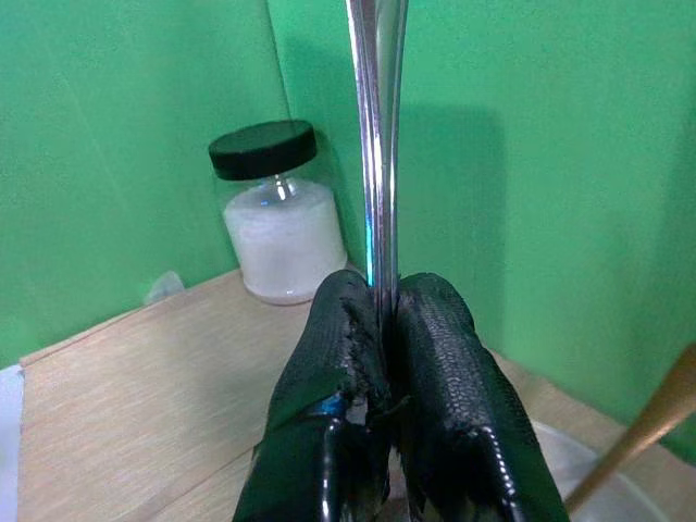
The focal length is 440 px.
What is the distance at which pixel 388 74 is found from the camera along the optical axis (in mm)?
81

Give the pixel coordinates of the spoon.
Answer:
(375,141)

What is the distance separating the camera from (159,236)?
436 millimetres

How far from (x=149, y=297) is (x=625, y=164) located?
1.398 ft

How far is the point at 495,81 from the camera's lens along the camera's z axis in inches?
8.50

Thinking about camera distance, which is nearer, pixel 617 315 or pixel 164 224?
pixel 617 315

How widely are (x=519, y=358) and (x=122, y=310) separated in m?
0.376

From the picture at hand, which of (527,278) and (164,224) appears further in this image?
(164,224)

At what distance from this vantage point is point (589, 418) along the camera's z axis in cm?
24.7

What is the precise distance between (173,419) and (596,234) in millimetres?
297

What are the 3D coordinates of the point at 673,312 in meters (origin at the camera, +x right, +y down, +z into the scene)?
(0.138, 0.024, 0.185)

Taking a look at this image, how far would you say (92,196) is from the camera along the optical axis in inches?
15.72

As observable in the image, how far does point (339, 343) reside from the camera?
0.067 m

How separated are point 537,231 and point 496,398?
190 mm

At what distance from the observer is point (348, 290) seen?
8.1 centimetres

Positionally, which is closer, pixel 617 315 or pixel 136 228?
pixel 617 315

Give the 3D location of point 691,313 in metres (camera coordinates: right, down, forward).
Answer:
(0.141, 0.023, 0.180)

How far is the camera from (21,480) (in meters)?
0.300
